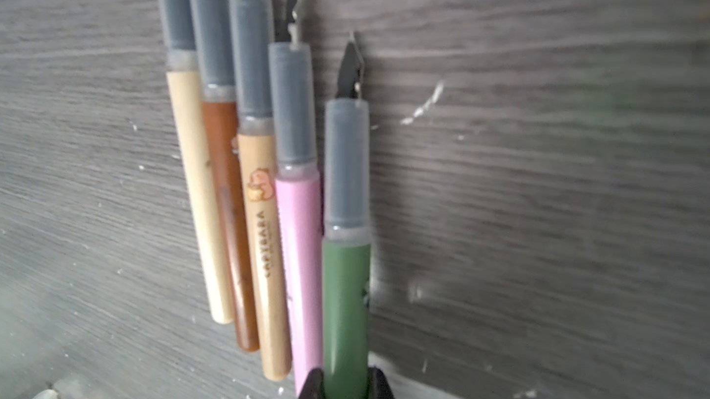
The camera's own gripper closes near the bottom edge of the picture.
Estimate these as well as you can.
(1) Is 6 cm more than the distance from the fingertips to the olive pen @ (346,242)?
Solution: yes
